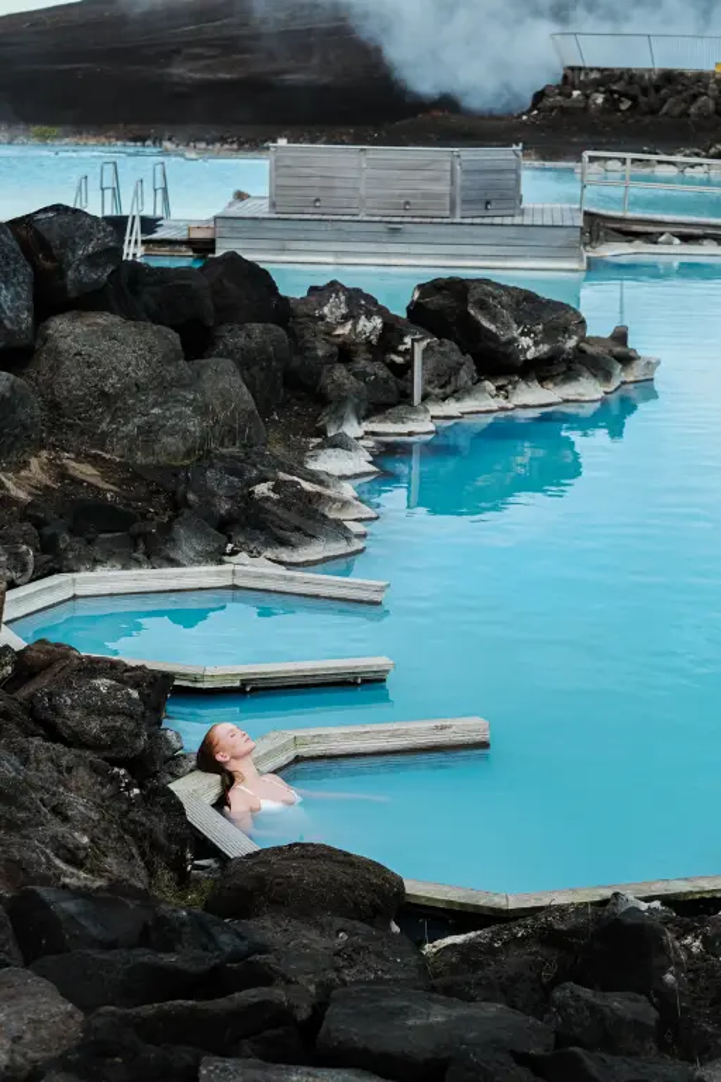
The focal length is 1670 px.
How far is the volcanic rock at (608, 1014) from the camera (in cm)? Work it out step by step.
Edge pixels: (544, 1016), (657, 1035)
Real span ≈ 28.8 cm
Apparent span = √((657 − 544)² + (1035 − 1016)²) = 115 px
Distance = focal length × real span / apparent span = 1670 × 28.8 / 115 = 418.2 cm
